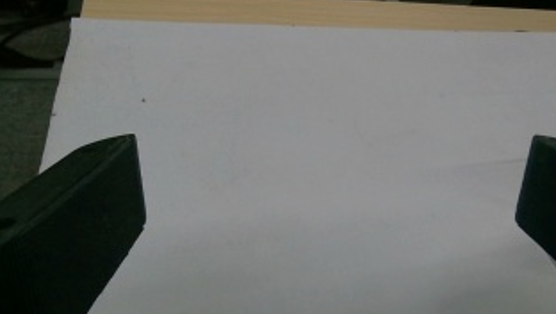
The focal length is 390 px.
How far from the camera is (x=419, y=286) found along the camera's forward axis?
232 mm

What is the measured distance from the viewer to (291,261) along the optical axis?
0.760ft

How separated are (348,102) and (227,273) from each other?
7.04 inches

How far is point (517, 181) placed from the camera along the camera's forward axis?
298mm

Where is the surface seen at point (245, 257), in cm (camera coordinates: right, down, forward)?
(-1.9, 5.8, 22.9)

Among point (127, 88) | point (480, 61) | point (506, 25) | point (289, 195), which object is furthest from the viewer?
point (506, 25)

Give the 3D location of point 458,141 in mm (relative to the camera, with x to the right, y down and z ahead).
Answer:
(153, -13, 317)

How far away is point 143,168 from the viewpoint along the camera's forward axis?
25.7 cm

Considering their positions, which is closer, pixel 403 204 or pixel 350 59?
pixel 403 204

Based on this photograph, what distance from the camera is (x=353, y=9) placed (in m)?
0.46

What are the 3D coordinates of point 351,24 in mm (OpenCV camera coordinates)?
(87, -155, 442)

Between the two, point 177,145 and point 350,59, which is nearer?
point 177,145

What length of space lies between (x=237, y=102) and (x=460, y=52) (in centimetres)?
26.1

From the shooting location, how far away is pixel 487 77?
15.05 inches

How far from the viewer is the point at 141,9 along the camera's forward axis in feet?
1.31

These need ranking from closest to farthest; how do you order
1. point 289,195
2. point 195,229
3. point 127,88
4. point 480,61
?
point 195,229, point 289,195, point 127,88, point 480,61

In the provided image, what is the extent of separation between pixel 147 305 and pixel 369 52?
0.973 ft

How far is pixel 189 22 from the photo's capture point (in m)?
0.40

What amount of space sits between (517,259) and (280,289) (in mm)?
164

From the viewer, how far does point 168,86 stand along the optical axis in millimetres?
309

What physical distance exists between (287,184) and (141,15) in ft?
0.83

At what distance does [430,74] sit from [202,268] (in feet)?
0.93

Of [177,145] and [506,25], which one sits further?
[506,25]
